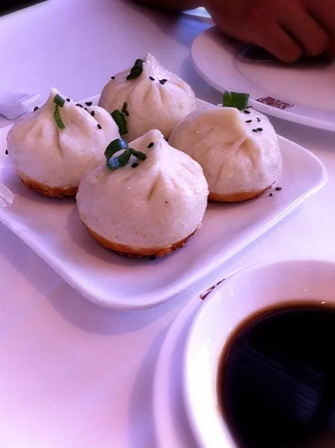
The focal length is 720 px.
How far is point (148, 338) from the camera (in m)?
0.29
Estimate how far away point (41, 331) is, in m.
0.29
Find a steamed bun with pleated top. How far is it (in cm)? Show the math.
Pixel: (144, 197)
Opposite edges: (81, 217), (204, 178)
Size in the image = sqrt((204 - 81)**2 + (217 - 178)**2) = 129 px
True size ~ 5.7 cm
Depth = focal length * true size / size in the image = 720 * 5.7 / 129 = 31.8 cm
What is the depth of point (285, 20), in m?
0.47
